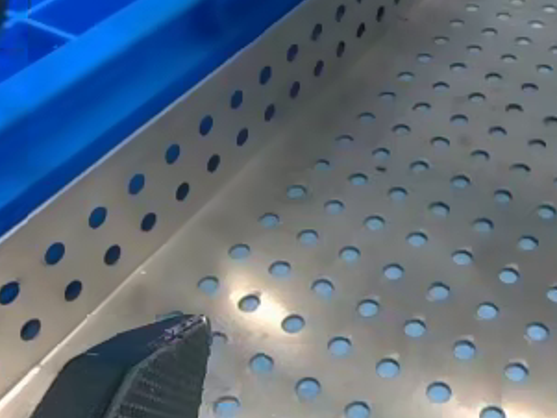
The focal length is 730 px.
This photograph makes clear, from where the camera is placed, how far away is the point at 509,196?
0.25 m

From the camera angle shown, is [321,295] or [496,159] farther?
[496,159]

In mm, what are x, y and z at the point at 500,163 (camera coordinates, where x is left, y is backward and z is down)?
(-81, -259, -17)

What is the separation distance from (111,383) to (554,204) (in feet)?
0.67

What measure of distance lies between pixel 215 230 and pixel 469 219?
0.277ft

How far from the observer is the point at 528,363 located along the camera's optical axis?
0.20 metres

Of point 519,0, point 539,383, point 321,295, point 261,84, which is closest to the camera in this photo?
point 539,383

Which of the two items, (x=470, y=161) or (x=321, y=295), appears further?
(x=470, y=161)

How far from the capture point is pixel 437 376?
0.651 feet

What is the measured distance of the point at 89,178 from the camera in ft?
0.67

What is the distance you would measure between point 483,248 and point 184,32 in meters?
0.12

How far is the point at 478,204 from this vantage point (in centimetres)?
24.5

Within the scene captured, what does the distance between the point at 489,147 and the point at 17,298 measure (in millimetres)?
167

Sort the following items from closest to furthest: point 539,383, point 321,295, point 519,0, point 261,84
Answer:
point 539,383 → point 321,295 → point 261,84 → point 519,0

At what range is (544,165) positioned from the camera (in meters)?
0.26

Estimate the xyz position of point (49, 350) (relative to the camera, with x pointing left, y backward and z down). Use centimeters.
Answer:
(6.5, -21.7, 4.1)

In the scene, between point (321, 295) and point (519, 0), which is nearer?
point (321, 295)

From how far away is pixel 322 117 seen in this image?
28.6cm

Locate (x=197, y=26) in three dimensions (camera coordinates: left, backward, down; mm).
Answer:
(25, -242, -58)

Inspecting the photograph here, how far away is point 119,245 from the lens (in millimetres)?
226

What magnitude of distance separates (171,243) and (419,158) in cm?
9.3

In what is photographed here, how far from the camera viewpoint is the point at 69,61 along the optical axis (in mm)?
206

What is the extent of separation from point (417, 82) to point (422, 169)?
51 millimetres
